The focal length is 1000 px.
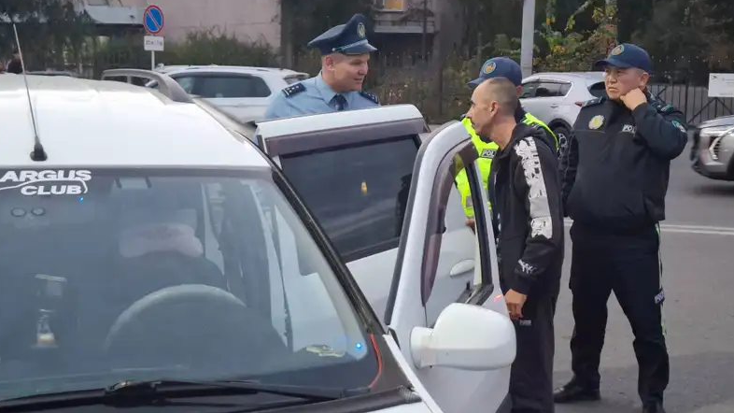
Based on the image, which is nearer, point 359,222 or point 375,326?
point 375,326

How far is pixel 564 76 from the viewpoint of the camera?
1886 cm

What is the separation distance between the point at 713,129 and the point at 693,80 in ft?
49.3

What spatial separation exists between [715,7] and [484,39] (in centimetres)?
1135

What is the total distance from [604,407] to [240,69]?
1304cm

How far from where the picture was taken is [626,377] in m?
5.82

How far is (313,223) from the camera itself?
8.66ft

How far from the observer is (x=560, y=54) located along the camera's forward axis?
99.0ft

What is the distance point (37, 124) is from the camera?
8.62 feet

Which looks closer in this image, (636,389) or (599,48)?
(636,389)

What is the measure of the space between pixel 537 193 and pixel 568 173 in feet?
4.22

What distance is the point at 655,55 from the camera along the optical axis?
32.1 m

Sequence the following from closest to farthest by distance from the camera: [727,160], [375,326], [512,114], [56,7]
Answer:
[375,326], [512,114], [727,160], [56,7]

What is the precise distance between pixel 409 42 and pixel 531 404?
4454cm

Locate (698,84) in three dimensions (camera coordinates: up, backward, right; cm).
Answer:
(340, -2784, 924)

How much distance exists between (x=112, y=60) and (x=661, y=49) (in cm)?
1847

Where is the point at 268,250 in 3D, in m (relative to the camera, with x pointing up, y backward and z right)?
(-0.12, -2.67, -0.26)

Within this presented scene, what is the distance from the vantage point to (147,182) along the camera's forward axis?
8.35 ft

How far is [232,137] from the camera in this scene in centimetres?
278

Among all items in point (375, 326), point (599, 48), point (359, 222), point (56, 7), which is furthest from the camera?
point (599, 48)

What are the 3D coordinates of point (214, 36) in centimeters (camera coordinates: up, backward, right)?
(631, -3712, -568)

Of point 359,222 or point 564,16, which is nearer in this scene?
point 359,222

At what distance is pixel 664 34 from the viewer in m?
35.0
